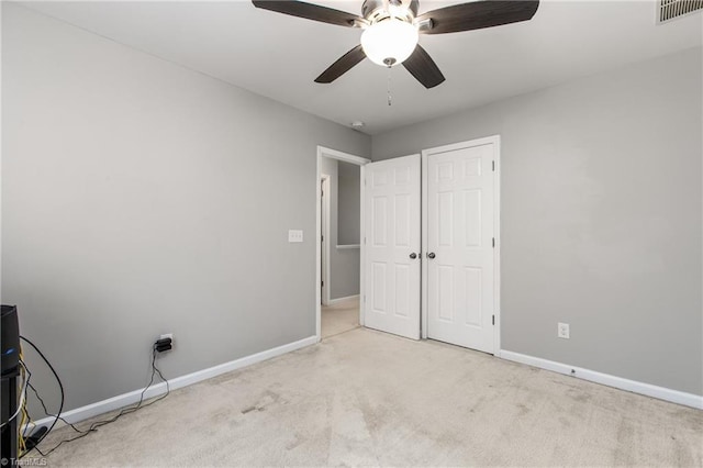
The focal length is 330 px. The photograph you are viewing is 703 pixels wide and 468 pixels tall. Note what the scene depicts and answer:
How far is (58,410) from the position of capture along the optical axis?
1.95 m

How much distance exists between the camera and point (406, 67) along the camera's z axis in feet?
6.06

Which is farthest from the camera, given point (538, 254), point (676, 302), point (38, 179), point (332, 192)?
point (332, 192)

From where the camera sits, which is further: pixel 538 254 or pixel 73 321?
pixel 538 254

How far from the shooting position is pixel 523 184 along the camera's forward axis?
117 inches

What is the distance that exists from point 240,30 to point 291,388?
2.48 m

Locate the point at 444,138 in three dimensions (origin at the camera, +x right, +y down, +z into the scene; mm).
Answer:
(996, -1020, 3492)

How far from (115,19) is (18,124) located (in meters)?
0.83

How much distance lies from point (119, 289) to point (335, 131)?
8.46 ft

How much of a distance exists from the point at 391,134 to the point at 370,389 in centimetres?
288

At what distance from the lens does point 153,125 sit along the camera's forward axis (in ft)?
7.70

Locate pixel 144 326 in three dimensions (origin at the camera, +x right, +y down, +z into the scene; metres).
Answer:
(-1.47, 0.66, 2.31)

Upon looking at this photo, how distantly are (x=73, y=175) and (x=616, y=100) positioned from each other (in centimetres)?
385

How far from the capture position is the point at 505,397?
2307mm

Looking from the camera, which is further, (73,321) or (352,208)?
(352,208)

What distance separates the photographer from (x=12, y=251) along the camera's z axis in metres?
1.82

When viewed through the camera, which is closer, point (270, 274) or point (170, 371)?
point (170, 371)

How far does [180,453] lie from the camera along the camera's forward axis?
5.64 ft

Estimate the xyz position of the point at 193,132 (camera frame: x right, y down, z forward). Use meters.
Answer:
(-1.24, -0.80, 2.56)

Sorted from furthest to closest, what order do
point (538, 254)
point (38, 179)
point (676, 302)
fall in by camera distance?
point (538, 254) > point (676, 302) > point (38, 179)

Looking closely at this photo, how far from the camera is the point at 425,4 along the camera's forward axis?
5.90 ft

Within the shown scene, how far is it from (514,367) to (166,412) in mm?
2729

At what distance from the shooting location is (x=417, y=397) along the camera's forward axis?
7.56 feet
